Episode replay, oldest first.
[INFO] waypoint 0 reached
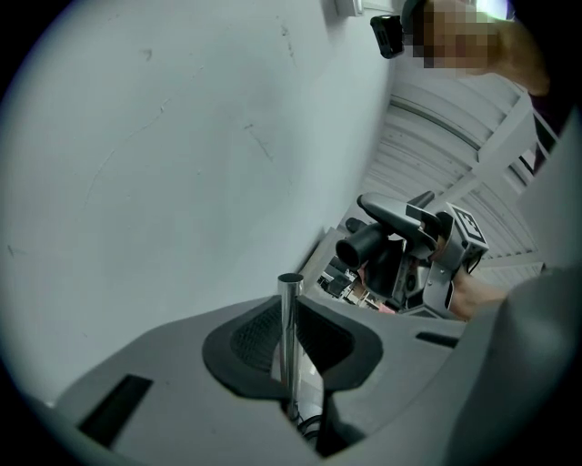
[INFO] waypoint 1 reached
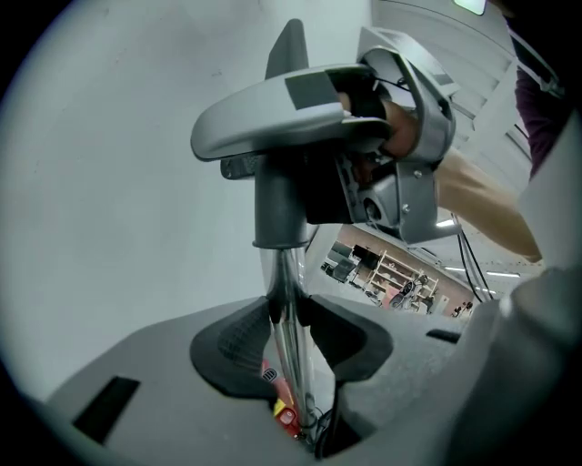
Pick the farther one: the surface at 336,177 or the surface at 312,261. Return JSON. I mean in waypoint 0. {"estimate": "surface at 312,261"}
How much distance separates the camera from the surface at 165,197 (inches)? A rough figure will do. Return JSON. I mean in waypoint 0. {"estimate_in": 5}
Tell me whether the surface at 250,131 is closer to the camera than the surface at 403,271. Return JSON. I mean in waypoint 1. {"estimate": true}
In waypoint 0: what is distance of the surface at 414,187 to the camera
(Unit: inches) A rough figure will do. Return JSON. {"estimate_in": 67}
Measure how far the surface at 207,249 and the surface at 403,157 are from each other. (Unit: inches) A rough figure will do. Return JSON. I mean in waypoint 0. {"estimate_in": 91}
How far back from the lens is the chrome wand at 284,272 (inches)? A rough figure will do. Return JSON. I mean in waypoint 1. {"estimate_in": 4}
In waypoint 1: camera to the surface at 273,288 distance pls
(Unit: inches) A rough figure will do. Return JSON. {"estimate_in": 4}
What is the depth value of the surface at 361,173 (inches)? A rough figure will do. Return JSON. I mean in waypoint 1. {"estimate_in": 5}
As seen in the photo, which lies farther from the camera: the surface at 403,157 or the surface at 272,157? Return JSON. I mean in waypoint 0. {"estimate": "surface at 403,157"}
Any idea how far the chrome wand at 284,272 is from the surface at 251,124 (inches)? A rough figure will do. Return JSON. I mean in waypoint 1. {"estimate_in": 4}
